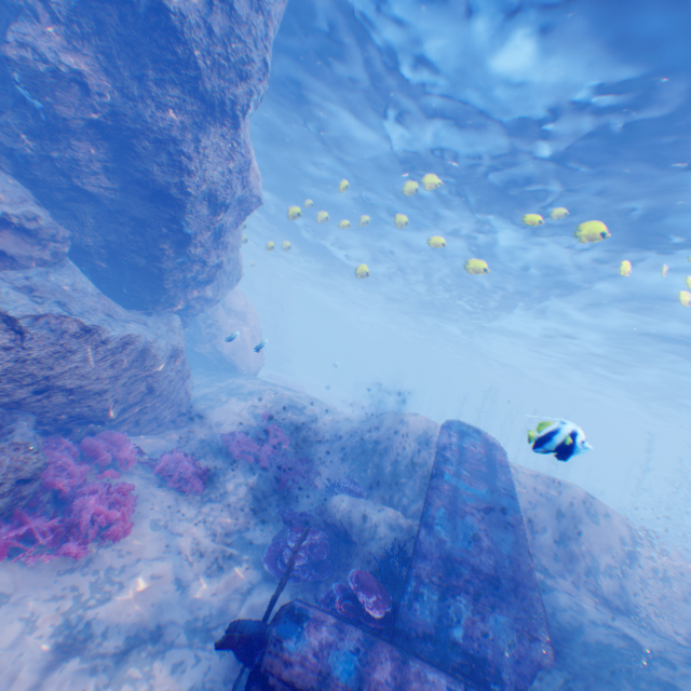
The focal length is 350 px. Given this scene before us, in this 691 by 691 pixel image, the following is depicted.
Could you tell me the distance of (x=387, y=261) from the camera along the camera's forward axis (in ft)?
87.6

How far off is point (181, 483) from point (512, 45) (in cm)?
1341

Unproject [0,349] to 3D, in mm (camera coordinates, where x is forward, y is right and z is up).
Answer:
(5801, -5792, -63)

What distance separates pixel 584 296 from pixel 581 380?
28817mm

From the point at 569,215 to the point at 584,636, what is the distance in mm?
13232

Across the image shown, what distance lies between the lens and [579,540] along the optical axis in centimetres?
900

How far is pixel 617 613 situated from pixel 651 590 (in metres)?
1.55

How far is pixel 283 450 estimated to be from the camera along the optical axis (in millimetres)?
12305

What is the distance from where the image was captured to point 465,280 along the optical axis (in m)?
24.2

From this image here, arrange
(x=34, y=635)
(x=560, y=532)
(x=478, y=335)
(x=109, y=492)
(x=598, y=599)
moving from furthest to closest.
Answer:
1. (x=478, y=335)
2. (x=560, y=532)
3. (x=598, y=599)
4. (x=109, y=492)
5. (x=34, y=635)

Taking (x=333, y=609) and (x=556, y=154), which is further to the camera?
(x=556, y=154)

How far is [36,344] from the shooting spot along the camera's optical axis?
618cm

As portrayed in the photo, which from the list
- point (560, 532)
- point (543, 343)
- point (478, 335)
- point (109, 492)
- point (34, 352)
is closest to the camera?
point (34, 352)

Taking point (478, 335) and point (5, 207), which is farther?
point (478, 335)

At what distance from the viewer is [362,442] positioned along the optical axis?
40.3 feet

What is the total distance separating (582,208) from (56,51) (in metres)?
15.6

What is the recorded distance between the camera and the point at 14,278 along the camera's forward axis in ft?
23.2

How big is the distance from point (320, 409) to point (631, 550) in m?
11.8

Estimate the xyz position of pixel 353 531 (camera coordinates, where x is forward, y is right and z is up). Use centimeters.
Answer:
(830, 19, -447)

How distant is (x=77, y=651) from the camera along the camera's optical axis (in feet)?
15.3

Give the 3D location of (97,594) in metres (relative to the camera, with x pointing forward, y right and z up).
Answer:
(5.52, -3.96, -3.98)

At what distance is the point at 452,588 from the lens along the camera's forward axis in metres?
6.39

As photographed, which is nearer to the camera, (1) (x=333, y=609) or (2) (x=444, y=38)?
(1) (x=333, y=609)
